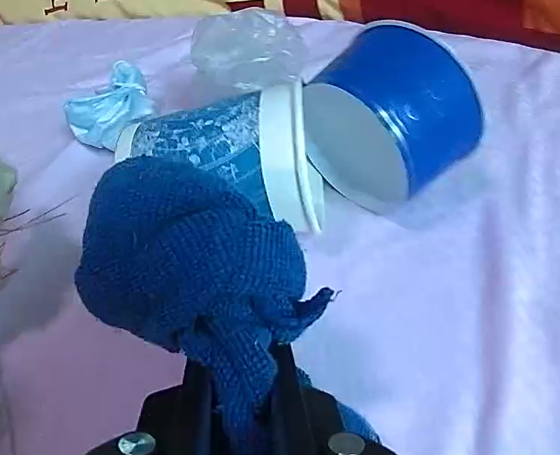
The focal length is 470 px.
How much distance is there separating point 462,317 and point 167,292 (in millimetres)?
126

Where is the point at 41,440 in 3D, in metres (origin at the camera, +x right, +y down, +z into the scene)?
(-0.089, 0.082, 0.149)

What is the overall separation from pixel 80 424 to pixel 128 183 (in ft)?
0.345

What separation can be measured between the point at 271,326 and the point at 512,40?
38.6 centimetres

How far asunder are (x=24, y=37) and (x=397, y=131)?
20.18 inches

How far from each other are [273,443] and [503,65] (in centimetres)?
34.4

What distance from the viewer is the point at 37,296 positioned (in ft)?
0.667

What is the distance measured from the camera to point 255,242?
0.335 feet

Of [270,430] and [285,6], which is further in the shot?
[285,6]

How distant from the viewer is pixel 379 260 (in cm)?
20.2

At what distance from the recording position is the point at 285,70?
0.230 m

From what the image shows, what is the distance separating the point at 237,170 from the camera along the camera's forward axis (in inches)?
7.10

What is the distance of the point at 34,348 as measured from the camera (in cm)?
18.1

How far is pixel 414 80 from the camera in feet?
0.610

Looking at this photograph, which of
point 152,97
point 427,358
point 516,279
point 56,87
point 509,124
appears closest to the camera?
point 427,358

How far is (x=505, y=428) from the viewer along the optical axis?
14.0 centimetres

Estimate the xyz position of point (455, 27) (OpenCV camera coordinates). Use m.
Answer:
(0.162, -0.179, 0.379)

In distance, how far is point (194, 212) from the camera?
0.335 ft

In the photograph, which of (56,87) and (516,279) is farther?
(56,87)

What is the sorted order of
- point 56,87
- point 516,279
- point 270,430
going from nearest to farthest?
point 270,430
point 516,279
point 56,87

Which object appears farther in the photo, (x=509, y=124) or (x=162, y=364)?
(x=509, y=124)

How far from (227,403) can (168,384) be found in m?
0.085

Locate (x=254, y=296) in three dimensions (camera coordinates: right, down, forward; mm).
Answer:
(-5, 15, 101)
